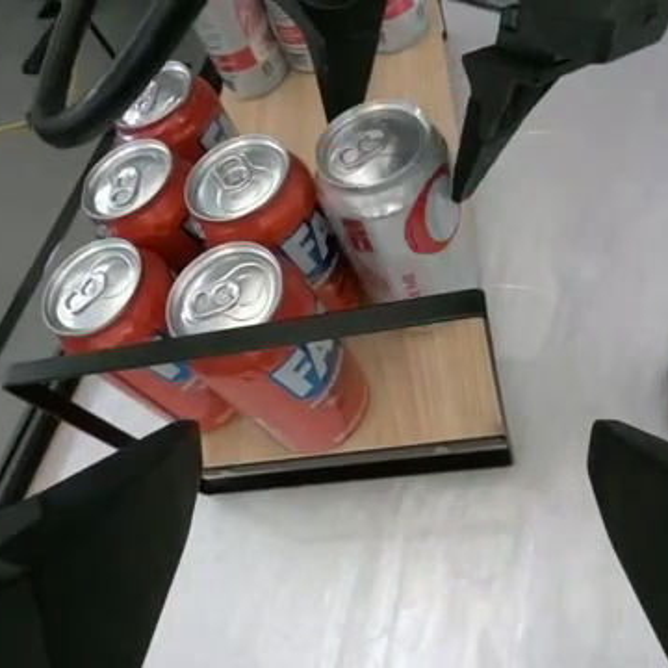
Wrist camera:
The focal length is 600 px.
For lining up with the silver can seen at [231, 26], which lateral direction is correct for the gripper? -> Left
If the robot picked up the red can seen at [108, 288], would it need to carry it left or right to reach the silver can seen at [231, 26]? -> Right
Which way, closer to the camera or farther from it, must the red can seen at [108, 288] be carried to arrive at the silver can seen at [231, 26]? -> Farther
From what you can see on screen, is the red can seen at [108, 288] up or down from the silver can seen at [231, 26]? -> Down
